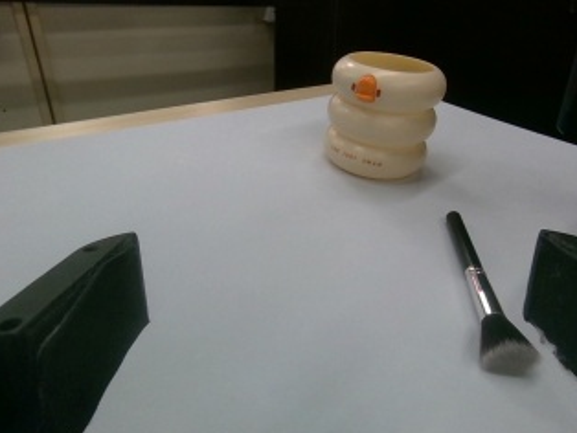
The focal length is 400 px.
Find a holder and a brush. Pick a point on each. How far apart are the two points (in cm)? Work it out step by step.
Holder: pixel (383, 114), depth ≈ 34.1 cm
Brush: pixel (484, 298), depth ≈ 23.8 cm
Difference in the image plane ≈ 14.2 cm
Depth difference = 34.1 - 23.8 = 10.3 cm
Total distance = √(difference in the image plane² + depth difference²) = √(14.2² + 10.3²) = 17.5 cm
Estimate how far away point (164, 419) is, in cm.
17.0
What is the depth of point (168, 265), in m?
0.252
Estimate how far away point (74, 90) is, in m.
1.374
